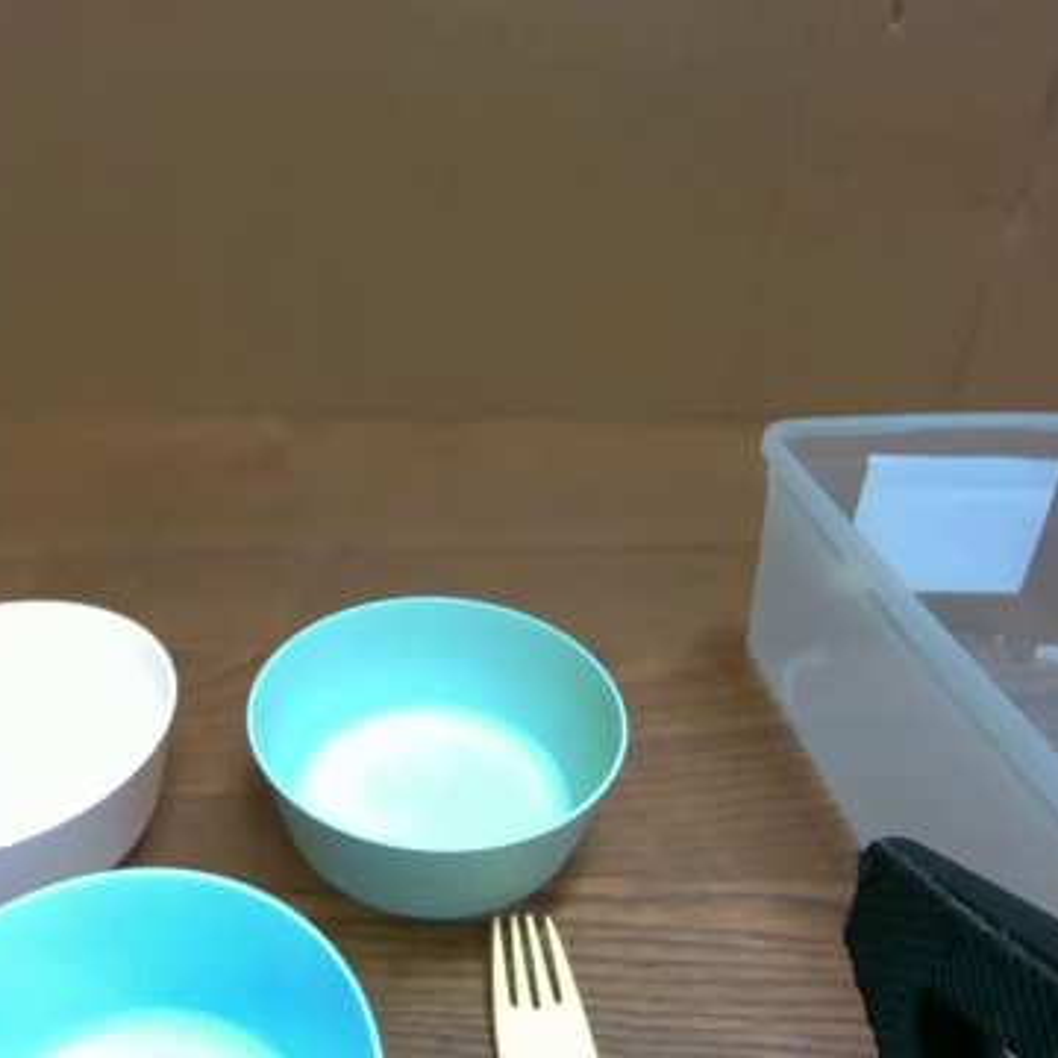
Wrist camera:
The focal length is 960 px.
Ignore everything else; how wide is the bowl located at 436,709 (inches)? 4.6 inches
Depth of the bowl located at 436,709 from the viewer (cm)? 35.8 centimeters
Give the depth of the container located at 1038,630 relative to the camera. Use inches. 16.1 inches
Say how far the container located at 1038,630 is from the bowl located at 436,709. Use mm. 270 millimeters
